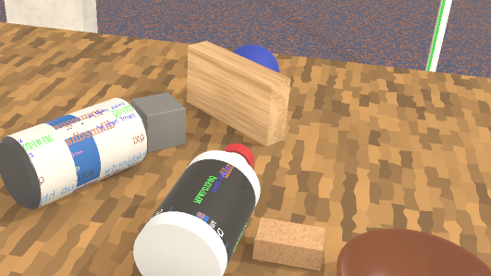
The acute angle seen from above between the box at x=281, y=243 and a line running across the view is 10 deg.
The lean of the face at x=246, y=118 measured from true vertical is 0 deg.
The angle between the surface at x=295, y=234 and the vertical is 90 deg.
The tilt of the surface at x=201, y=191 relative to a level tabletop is 3 deg.
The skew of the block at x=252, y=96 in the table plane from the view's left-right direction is 47 deg.
